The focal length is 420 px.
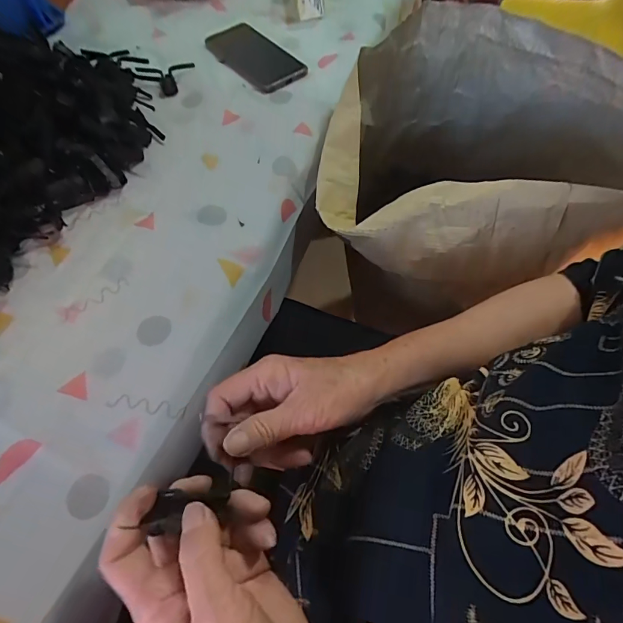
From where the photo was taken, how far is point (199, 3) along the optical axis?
2.280ft

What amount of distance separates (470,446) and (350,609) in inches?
4.39

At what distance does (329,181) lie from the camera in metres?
0.488

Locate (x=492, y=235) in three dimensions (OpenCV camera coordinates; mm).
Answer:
(179, -75, 416)

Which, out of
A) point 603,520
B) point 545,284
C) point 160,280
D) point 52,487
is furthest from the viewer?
point 160,280

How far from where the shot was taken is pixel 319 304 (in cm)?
107.2

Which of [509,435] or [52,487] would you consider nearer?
[509,435]

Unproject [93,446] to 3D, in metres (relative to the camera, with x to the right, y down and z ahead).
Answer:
(-0.174, 0.108, 0.335)

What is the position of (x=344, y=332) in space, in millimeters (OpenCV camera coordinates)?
(37, 24, 478)

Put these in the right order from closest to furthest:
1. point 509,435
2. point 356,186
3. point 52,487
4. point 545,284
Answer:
point 509,435 → point 52,487 → point 545,284 → point 356,186

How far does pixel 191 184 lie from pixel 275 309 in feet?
0.568

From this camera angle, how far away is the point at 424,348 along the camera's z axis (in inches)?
12.23

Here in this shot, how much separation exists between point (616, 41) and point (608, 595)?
111.9cm

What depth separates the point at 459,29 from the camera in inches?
19.89

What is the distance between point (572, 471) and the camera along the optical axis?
0.182 m

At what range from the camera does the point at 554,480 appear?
190 millimetres

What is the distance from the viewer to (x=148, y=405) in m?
0.352

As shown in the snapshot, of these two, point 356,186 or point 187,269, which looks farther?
point 356,186

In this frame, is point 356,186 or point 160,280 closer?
point 160,280

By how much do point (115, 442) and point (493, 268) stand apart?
389 mm

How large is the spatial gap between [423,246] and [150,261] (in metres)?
0.282

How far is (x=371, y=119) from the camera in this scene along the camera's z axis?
1.947 feet

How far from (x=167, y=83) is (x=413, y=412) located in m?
0.561
